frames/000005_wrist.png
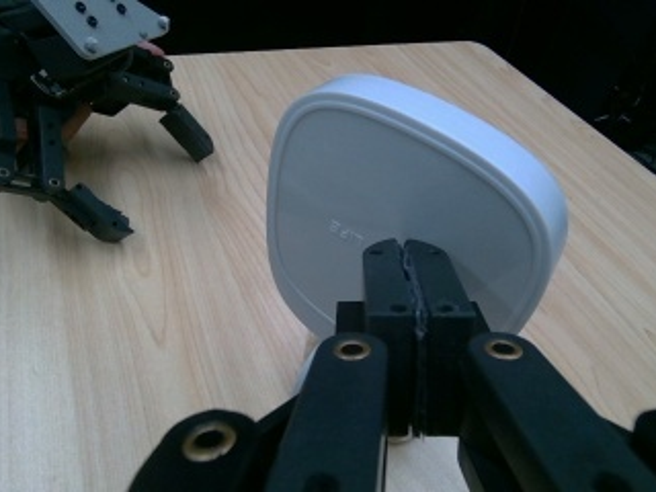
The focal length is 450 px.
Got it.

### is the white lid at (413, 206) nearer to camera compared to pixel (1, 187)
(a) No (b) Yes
(b)

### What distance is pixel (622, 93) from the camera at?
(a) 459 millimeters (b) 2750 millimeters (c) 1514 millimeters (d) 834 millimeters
(c)

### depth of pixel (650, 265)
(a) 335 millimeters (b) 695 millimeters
(a)

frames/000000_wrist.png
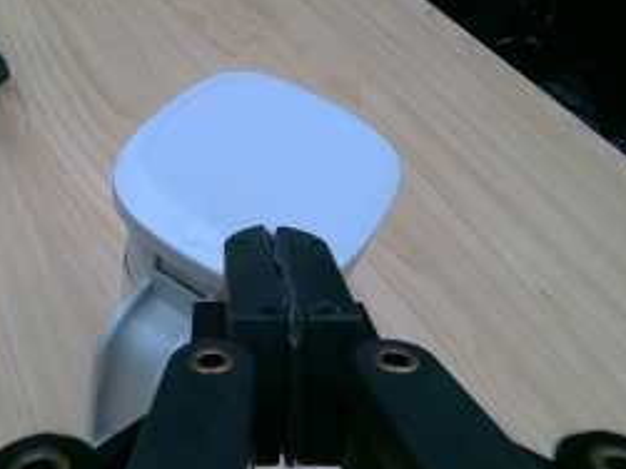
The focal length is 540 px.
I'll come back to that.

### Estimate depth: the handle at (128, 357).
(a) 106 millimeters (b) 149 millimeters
(b)

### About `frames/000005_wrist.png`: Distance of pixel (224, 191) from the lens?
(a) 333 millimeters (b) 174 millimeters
(a)

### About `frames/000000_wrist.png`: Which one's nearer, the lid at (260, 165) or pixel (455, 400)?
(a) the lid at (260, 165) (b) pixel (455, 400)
(b)

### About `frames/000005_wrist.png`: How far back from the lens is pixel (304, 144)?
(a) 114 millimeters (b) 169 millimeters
(a)

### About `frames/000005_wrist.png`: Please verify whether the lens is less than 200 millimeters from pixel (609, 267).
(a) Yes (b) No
(b)

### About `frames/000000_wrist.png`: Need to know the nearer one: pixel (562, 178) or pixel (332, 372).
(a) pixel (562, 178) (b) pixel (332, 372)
(b)

